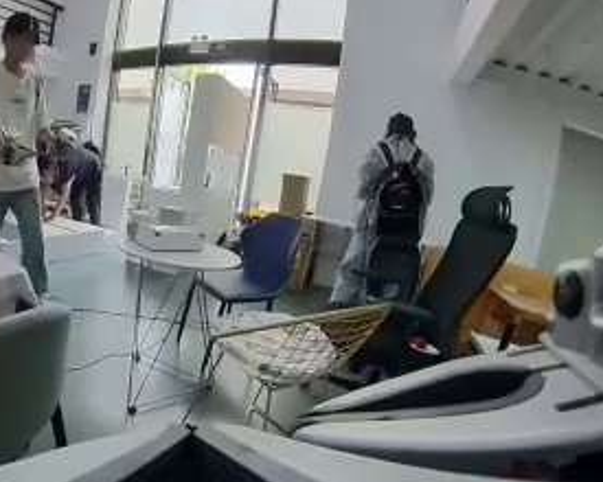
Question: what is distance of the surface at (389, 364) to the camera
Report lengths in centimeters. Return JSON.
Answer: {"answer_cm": 134.9}

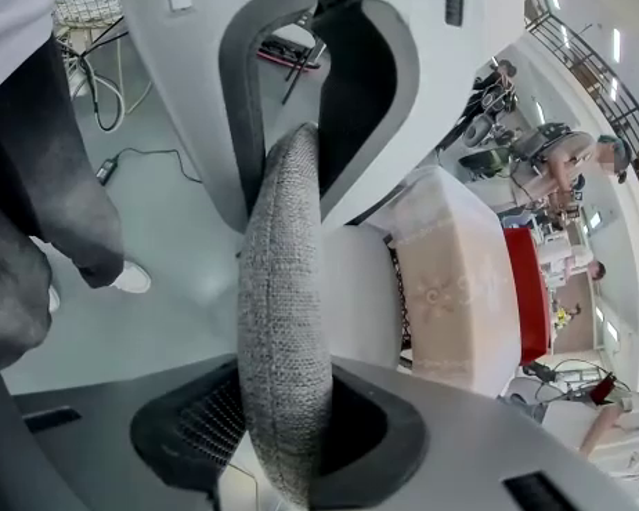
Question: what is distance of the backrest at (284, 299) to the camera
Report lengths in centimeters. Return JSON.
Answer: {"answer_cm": 7.0}

